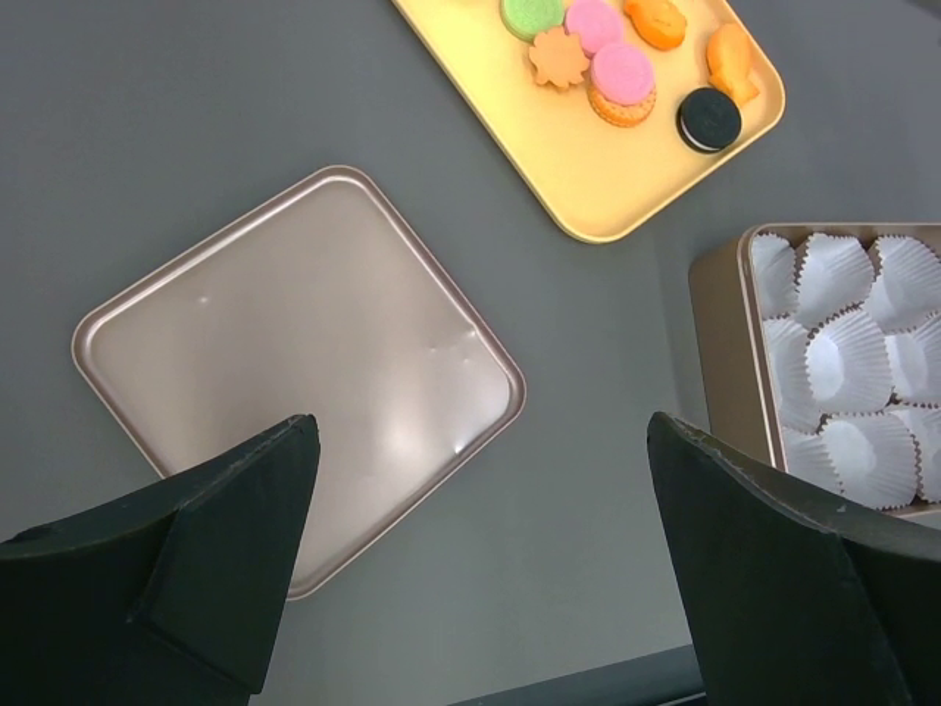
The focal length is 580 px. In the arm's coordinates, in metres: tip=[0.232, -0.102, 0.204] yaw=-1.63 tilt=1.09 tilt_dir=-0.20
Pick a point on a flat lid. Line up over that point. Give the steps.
Flat lid: at (294, 368)
Going straight down, the gripper lands at: (404, 453)
Error right in the image: about -0.063 m
Error up in the image: about 0.047 m
Image right, in the arm's axes = (cos(yaw), sin(yaw)) = (cos(-1.63), sin(-1.63)) = (-0.059, -0.998)
Image up, in the arm's axes = (-sin(yaw), cos(yaw)) = (0.998, -0.059)
Move = error right * image right + error up * image up = -0.063 * (-0.059, -0.998) + 0.047 * (0.998, -0.059) = (0.051, 0.060) m
Target = tip + move = (0.232, -0.102) + (0.051, 0.060) = (0.283, -0.042) m
Length of the move = sqrt(0.051^2 + 0.060^2) = 0.079 m
Lined up before moving (within 0.02 m)? 0.079 >= 0.02, so no
